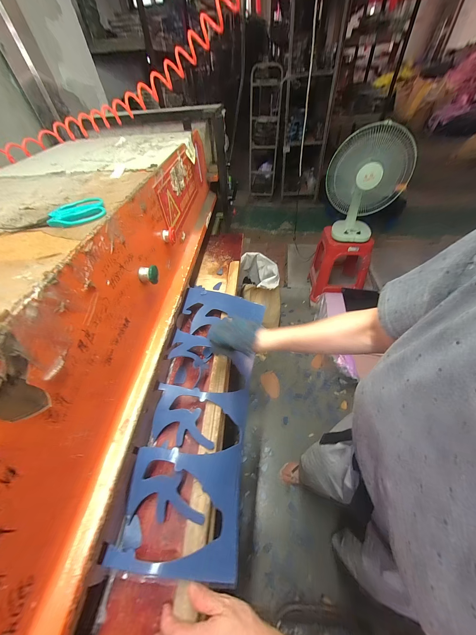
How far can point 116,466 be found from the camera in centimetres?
31.9

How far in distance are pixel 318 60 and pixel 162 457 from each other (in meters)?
2.588

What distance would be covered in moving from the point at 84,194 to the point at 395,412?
60.8cm

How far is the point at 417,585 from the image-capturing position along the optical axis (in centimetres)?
17.6

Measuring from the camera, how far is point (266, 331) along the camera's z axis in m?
0.409

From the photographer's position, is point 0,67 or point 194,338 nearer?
point 194,338

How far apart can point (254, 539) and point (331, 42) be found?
2924mm

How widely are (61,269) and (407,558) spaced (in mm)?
442

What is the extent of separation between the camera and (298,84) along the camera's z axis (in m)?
1.887

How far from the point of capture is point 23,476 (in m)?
0.214

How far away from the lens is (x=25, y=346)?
0.707 ft

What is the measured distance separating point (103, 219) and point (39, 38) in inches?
72.84

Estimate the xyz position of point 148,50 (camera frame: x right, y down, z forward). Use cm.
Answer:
(-71.2, -212.5, 175.9)

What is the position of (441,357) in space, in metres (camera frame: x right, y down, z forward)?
(0.171, 0.034, 0.185)

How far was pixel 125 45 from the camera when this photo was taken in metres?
1.721

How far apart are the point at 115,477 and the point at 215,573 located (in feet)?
0.636

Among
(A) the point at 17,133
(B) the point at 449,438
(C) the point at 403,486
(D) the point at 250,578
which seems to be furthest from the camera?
(A) the point at 17,133

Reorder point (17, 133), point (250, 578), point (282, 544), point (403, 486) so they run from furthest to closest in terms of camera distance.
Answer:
point (17, 133) > point (282, 544) > point (250, 578) > point (403, 486)

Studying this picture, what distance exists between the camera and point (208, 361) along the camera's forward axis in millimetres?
537

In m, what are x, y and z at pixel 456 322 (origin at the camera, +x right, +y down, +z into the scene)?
(0.180, 0.004, 0.182)

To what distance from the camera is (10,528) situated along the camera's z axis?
0.202 m

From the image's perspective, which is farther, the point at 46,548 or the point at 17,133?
the point at 17,133
